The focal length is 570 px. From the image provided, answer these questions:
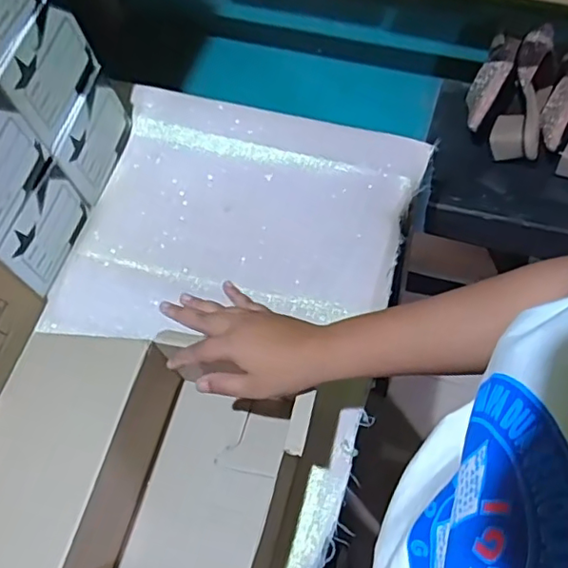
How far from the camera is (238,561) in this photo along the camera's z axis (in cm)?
50.7

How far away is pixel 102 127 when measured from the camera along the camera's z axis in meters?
0.706

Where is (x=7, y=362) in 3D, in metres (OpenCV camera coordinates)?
(-0.266, 0.081, 0.605)

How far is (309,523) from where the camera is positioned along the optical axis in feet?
1.676

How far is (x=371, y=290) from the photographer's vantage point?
2.095ft

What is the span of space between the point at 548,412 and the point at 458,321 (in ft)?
0.705

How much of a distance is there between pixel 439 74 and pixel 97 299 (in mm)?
665

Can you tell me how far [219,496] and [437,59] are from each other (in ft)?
2.595

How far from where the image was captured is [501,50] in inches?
34.00

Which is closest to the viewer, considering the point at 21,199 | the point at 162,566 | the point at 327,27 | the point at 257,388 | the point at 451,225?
the point at 257,388

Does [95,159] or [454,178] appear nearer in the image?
[95,159]

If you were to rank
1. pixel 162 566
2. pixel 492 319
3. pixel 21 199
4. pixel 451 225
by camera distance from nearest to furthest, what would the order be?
1. pixel 492 319
2. pixel 162 566
3. pixel 21 199
4. pixel 451 225

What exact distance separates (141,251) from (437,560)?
19.91 inches

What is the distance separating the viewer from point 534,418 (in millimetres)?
214

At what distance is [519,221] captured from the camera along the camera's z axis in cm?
77.9

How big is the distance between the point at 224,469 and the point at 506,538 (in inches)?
15.19

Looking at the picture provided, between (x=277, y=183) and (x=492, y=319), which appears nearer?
(x=492, y=319)

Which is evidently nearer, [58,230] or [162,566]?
[162,566]

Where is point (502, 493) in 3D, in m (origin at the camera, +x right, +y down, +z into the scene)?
(0.089, 0.085, 0.212)

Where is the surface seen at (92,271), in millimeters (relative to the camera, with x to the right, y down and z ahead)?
(-206, -8, 683)

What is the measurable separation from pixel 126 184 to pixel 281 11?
531 mm

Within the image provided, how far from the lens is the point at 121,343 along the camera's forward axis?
53.7cm

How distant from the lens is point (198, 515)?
0.529m
